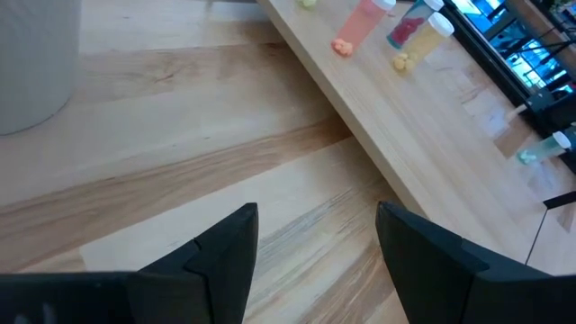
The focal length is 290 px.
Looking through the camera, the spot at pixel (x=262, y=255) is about 198 millimeters away.
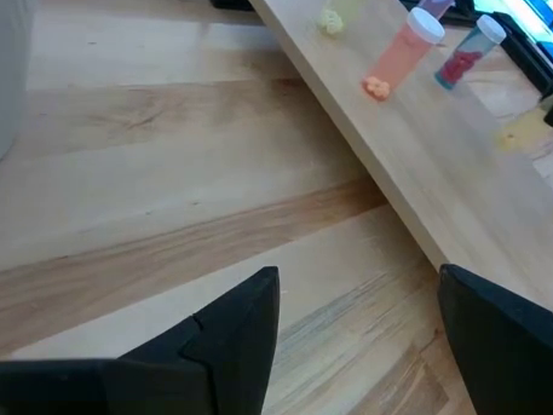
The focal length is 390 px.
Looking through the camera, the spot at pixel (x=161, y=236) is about 214 millimeters away.
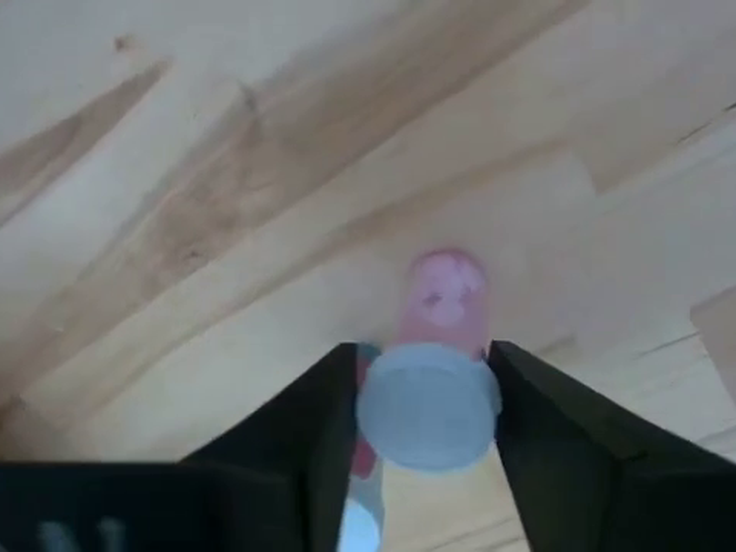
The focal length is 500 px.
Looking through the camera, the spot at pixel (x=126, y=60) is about 135 millimeters away.
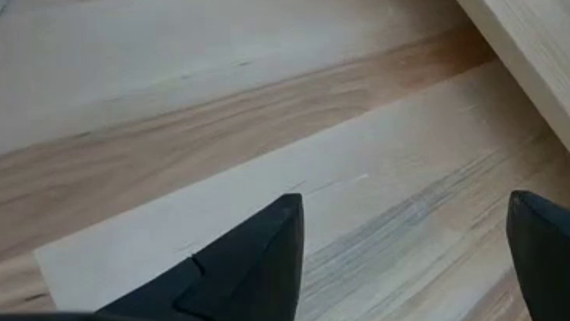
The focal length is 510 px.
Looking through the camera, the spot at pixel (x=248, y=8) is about 239 millimeters away.
